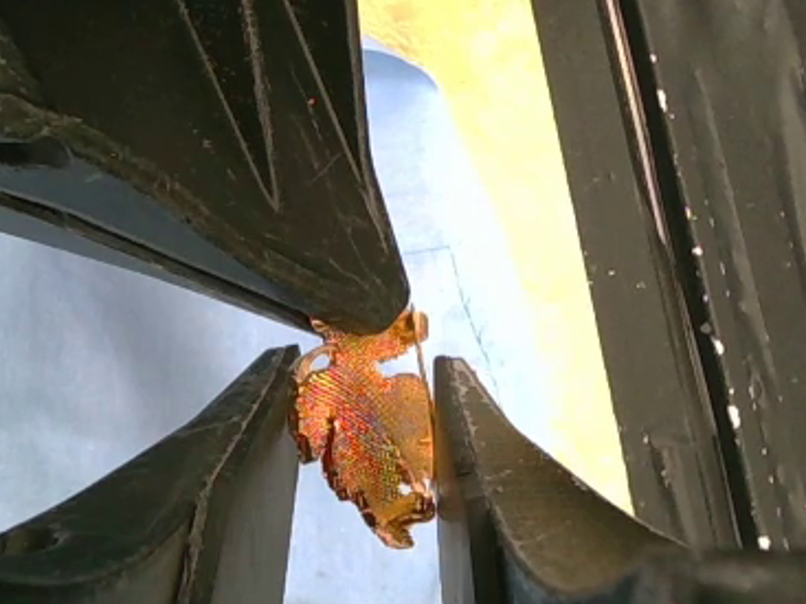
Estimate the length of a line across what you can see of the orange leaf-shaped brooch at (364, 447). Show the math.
Physical size ≈ 3.1 cm
Endpoints: (362, 338), (367, 527)
Size in the image = √((367 - 362)² + (527 - 338)²) = 189 px
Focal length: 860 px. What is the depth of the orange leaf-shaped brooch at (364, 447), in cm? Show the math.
Distance = focal length · physical size / size in the image = 860 · 3.1 / 189 = 14.1 cm
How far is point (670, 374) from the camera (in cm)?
29.4
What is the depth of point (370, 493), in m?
0.136
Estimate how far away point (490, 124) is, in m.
0.296
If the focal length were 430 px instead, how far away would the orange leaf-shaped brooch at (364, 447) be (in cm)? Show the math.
Distance = focal length · physical size / size in the image = 430 · 3.1 / 189 = 7.1 cm
